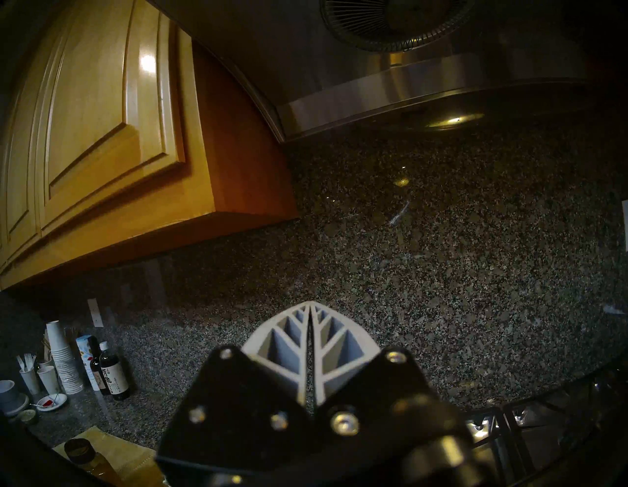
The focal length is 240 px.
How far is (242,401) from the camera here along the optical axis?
60mm

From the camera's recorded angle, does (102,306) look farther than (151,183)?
Yes

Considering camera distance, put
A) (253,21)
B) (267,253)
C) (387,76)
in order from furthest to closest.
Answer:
(267,253) > (387,76) > (253,21)

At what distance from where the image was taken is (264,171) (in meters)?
0.386

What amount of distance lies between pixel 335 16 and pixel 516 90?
0.352 meters

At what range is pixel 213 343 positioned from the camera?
0.608 m

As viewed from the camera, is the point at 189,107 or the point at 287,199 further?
the point at 287,199

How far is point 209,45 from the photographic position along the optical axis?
0.258 metres

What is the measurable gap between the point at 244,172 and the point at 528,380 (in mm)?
679

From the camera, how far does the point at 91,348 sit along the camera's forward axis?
2.379 ft

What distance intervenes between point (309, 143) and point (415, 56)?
244 millimetres

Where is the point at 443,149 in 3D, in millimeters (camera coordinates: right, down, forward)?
(252, -174, 424)

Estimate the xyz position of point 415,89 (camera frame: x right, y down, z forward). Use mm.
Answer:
(182, -262, 376)

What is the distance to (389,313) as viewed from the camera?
47.5 centimetres

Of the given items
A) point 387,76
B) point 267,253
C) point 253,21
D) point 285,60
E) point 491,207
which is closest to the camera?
point 253,21

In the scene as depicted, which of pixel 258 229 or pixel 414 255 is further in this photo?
pixel 258 229

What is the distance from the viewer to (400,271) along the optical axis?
0.464m

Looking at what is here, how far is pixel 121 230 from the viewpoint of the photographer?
0.295m

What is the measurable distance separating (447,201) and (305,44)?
0.354 metres

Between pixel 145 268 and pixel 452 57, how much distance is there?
2.885 feet

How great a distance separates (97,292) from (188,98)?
88.5cm

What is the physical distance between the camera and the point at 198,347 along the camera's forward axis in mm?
625

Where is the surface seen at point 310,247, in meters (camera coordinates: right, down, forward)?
(0.002, 0.012, 0.512)
